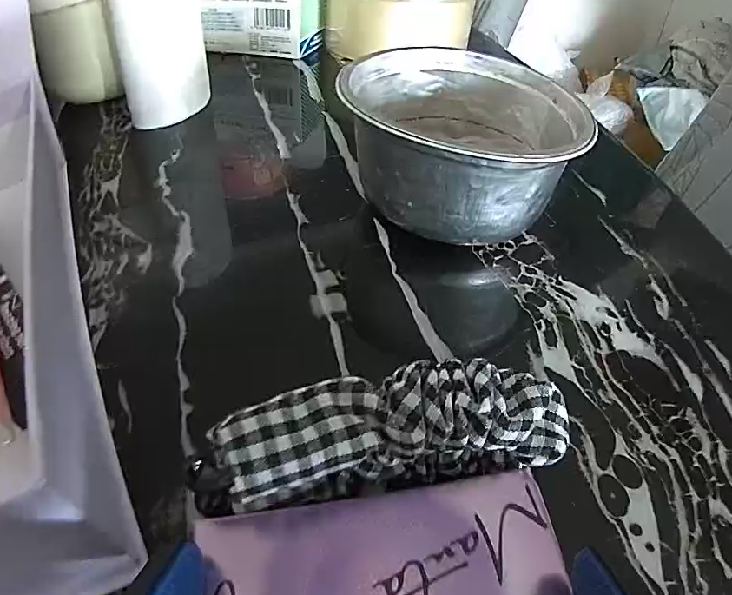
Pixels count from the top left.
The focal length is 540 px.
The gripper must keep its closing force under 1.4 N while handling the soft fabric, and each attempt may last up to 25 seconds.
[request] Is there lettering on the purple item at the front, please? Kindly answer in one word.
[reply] Yes
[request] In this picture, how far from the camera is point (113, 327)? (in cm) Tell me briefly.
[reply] 18 cm from the camera.
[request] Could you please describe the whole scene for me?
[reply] A round silver metal bowl stands on a glossy black surface with white marble-like veins. Closer to the camera are a gathered black-and-white checked fabric item and a purple piece with dark handwriting-style lettering. A white cylinder and some other containers are near the back, with plastic bags at the upper right.
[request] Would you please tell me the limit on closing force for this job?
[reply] The closing force must stay under 1.4 N.
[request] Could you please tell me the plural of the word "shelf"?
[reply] Shelves
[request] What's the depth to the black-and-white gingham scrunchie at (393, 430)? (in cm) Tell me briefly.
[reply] About 12 cm.
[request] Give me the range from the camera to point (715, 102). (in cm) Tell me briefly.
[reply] 36 cm.
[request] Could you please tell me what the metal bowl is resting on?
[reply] The black marble-patterned surface
